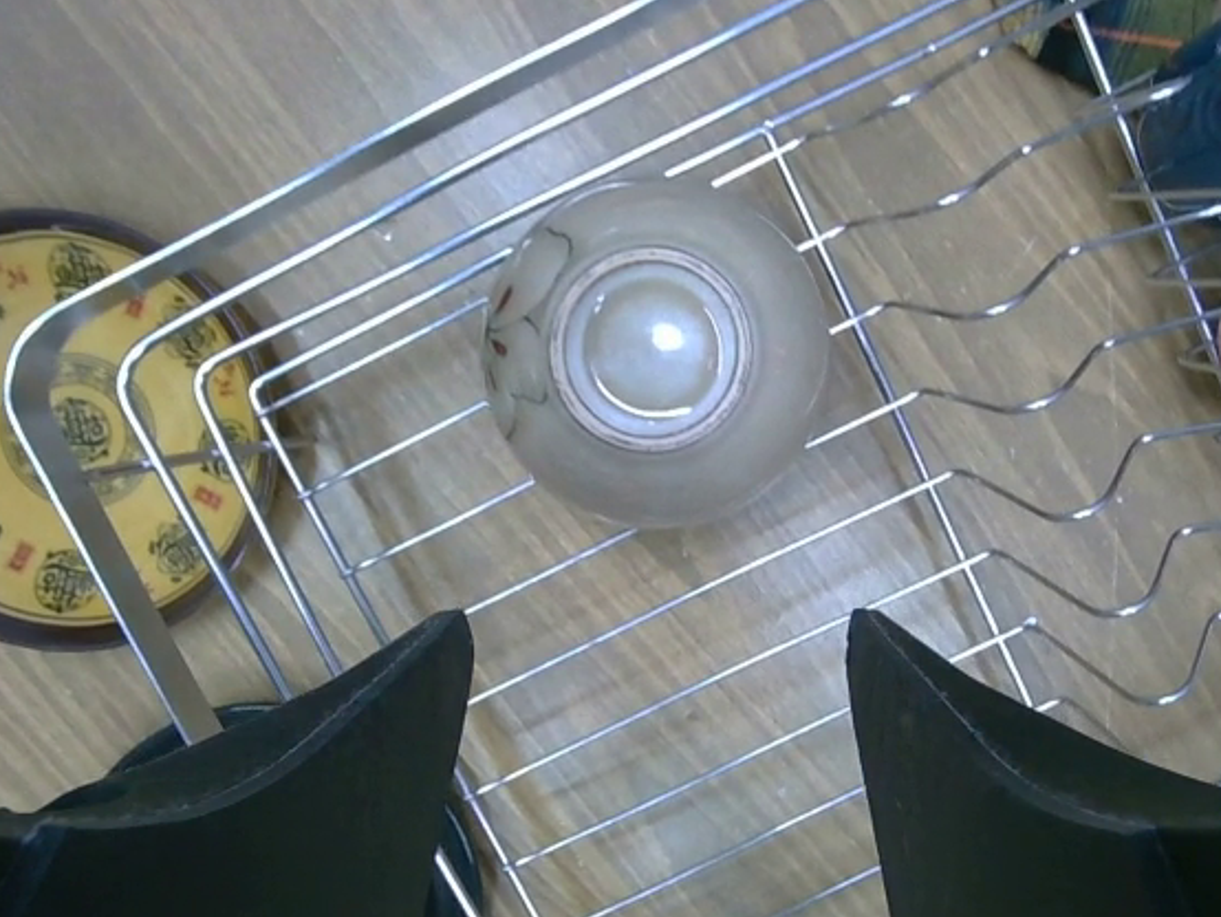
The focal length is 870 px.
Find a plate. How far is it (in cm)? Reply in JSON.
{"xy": [40, 600], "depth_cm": 31.2}
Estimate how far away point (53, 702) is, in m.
0.32
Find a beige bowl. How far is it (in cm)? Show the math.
Position in the image: (657, 340)
Edges: (612, 519), (695, 186)
Apparent size = sqrt((695 - 612)^2 + (519 - 186)^2) = 343 px
True size ≈ 9.7 cm
Depth = focal length * true size / apparent size = 870 * 9.7 / 343 = 24.6 cm
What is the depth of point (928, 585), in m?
0.33
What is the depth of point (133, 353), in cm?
23.3
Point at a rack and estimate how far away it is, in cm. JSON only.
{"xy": [1149, 561], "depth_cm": 32.8}
